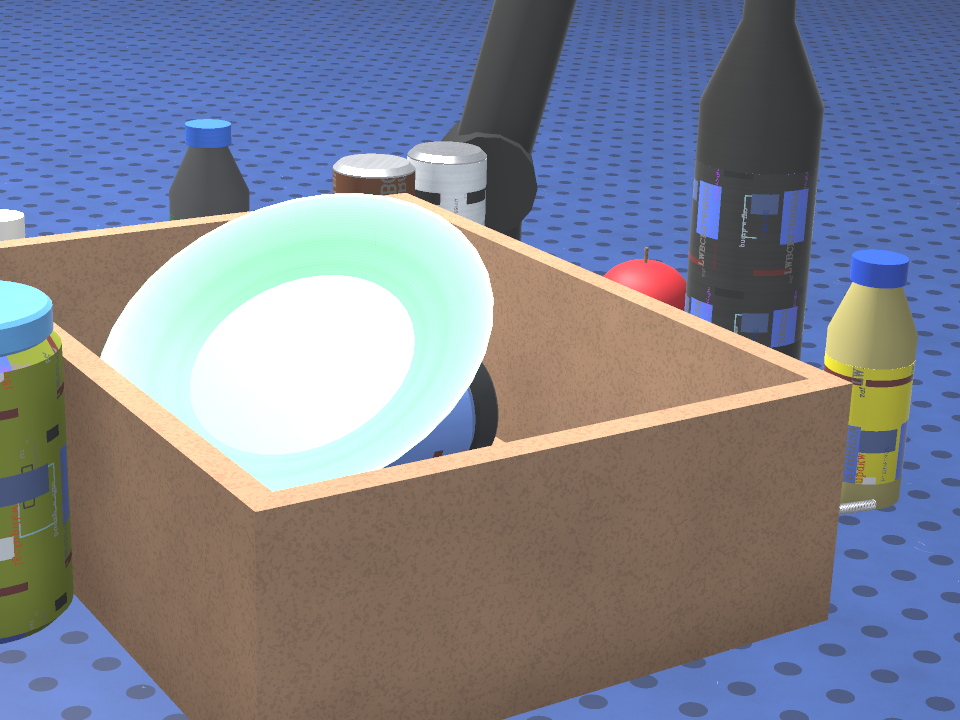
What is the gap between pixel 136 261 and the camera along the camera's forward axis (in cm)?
102.9

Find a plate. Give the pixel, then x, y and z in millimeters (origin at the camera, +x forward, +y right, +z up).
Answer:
(312,334), at (951, -89, 14)

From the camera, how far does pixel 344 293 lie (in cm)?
96.6

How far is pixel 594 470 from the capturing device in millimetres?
745

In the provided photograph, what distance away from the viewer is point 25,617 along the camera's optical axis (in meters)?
0.803

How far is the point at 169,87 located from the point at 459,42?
0.516 meters

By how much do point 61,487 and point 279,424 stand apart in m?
0.139

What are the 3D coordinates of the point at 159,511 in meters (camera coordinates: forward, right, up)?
(0.743, -0.133, -0.063)

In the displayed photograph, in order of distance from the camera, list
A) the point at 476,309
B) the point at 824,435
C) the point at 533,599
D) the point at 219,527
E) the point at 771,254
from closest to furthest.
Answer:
the point at 219,527, the point at 533,599, the point at 824,435, the point at 476,309, the point at 771,254

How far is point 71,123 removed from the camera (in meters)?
1.874

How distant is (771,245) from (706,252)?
4.1cm

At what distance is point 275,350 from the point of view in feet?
3.116

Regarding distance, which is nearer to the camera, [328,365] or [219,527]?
[219,527]

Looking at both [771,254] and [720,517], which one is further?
[771,254]

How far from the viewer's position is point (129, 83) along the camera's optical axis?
2.096m

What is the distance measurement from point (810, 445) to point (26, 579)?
1.171 feet

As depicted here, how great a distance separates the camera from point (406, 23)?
260.7 centimetres

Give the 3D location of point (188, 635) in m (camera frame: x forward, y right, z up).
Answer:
(0.736, -0.120, -0.113)
